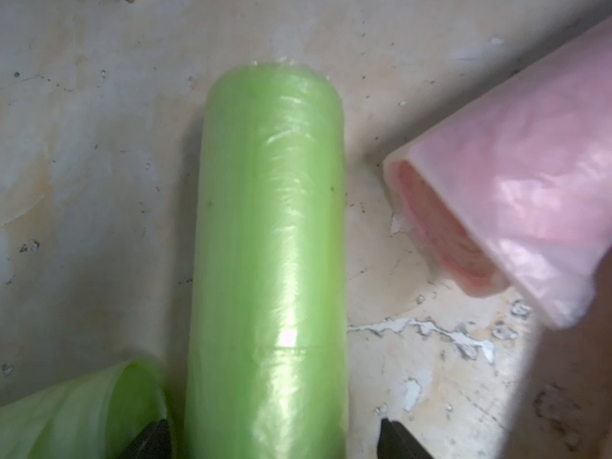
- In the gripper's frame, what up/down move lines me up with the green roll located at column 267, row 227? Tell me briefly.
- You'd move 2.3 in up.
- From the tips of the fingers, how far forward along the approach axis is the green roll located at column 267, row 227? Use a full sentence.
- Only counting the approach direction, the green roll located at column 267, row 227 is forward of the fingertip plane by 0.7 in.
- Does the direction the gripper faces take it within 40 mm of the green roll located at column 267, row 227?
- No
